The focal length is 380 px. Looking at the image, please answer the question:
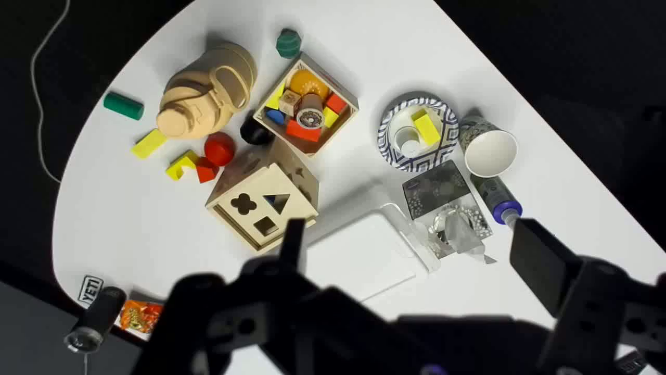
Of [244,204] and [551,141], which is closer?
[244,204]

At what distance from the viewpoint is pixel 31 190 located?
5.550 feet

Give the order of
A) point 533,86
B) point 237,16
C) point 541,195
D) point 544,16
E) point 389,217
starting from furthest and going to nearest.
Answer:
point 533,86 > point 544,16 > point 541,195 > point 389,217 > point 237,16

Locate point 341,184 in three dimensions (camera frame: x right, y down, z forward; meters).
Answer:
(0.010, -0.009, 0.814)

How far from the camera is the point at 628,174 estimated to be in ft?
5.38

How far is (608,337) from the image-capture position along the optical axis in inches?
3.21

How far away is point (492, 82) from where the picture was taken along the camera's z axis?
2.298ft

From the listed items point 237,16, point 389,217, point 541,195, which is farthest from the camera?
point 541,195

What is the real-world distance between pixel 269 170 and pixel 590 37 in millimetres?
1347

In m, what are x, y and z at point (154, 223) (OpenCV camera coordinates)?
(-0.410, 0.080, 0.861)

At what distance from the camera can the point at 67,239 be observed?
0.89 metres

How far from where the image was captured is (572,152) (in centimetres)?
77.6

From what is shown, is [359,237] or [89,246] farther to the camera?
[89,246]

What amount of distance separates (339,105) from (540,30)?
1.05 metres

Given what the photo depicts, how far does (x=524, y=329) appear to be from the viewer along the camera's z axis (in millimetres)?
93

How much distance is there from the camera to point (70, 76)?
1445 millimetres

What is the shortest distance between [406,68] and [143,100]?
489 millimetres

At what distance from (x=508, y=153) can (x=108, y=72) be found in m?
1.45

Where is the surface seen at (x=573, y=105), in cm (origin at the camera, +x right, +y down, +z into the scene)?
(92.6, -32.2, 149.4)

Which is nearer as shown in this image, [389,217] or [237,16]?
[237,16]

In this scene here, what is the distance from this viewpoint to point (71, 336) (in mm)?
859

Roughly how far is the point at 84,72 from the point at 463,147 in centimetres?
144.4

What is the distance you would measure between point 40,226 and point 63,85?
0.75 metres
